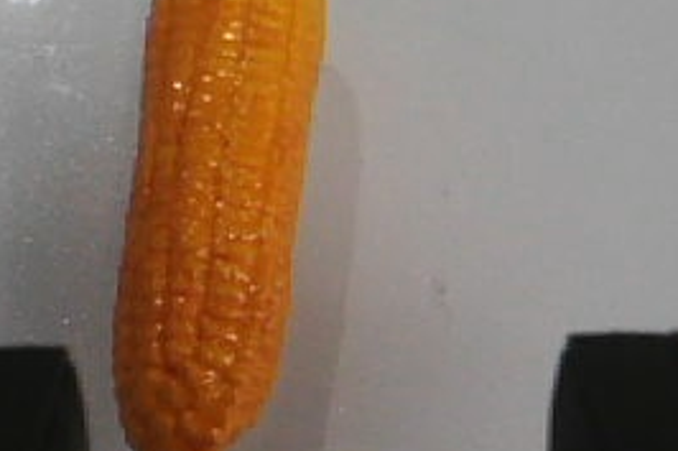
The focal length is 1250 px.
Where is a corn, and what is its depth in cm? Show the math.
Position in the image: (238, 8)
Endpoints: (131, 196), (295, 217)
Size in pixels = sqrt((295 - 131)^2 + (217 - 196)^2) = 165 px
True size ≈ 3.8 cm
Distance from the camera = focal length * true size / size in pixels = 1250 * 3.8 / 165 = 28.8 cm
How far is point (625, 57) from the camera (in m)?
0.342
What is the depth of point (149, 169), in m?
0.290
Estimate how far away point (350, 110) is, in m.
0.335
